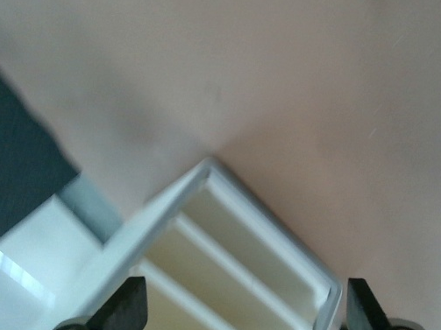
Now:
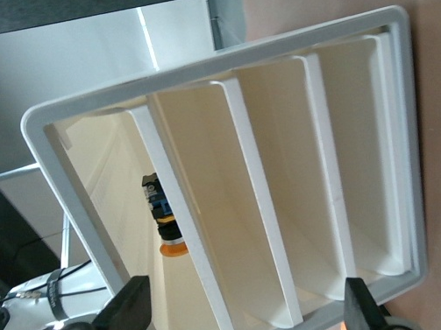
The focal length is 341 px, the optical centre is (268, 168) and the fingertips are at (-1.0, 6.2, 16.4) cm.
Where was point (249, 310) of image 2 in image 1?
out of view
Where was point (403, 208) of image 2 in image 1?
[295, 256]
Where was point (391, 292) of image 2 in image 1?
[331, 313]
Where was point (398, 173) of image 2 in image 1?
[277, 239]
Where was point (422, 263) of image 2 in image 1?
[333, 278]
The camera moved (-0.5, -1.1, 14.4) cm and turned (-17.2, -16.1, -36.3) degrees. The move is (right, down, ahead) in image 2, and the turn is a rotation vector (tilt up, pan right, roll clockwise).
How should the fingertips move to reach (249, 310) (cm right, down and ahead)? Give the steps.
Match in image 1: out of view, so can't triangulate
Depth by eye ≈ 34.4 cm
Right of the camera = (x - centre x) · depth / focal length = (249 - 268) · 34.4 / 341 = -1.9 cm
Down from the camera = (y - centre y) · depth / focal length = (310 - 168) · 34.4 / 341 = 14.3 cm
From the fingertips = (right, down, depth) - fingertips = (-1.9, 14.3, 34.4) - (-1.0, 6.2, 16.4) = (-0.9, 8.1, 18.0) cm
Between the fingers? no
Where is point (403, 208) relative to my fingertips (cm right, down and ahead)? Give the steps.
Match in image 1: (295, 256)
Lens distortion: small
With the camera's turn undone = (295, 256) rotated by (17.2, 16.1, 36.3) degrees = (360, 188)
Shift in x = 360 - 403 = -43 px
Pixels from centre = 360 - 268 = 92 px
Depth = (focal length · move right - pixels from centre · move ahead) / shift = (341 · (-0.5) - 92 · 14.4) / (-43) = (-170.5 - 1324.8) / (-43) = -1495.3 / (-43) = 34.8 cm
Right of the camera ≈ 13.9 cm
Down from the camera ≈ 4.1 cm
From the fingertips = (right, down, depth) - fingertips = (13.9, 4.1, 34.8) - (-1.0, 6.2, 16.4) = (14.9, -2.1, 18.4) cm
Between the fingers? no
